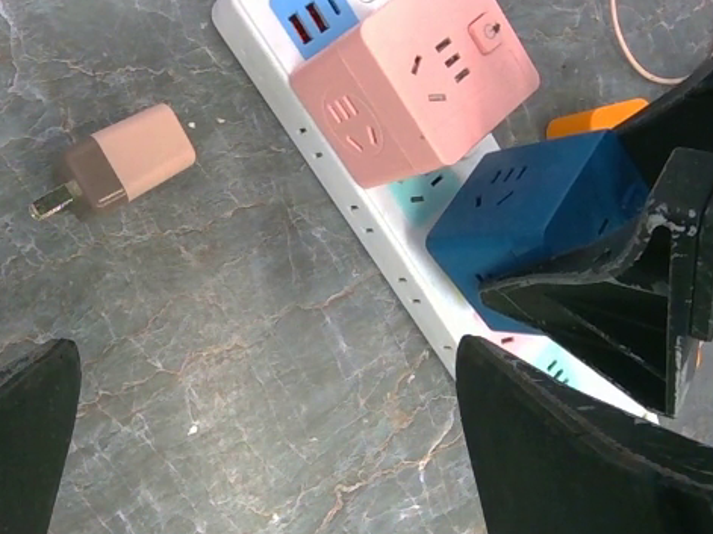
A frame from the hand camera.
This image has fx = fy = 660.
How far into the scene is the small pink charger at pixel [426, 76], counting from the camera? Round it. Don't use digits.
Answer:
twenty-three centimetres
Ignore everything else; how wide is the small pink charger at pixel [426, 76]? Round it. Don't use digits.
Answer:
six centimetres
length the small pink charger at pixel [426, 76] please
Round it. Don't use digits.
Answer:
eight centimetres
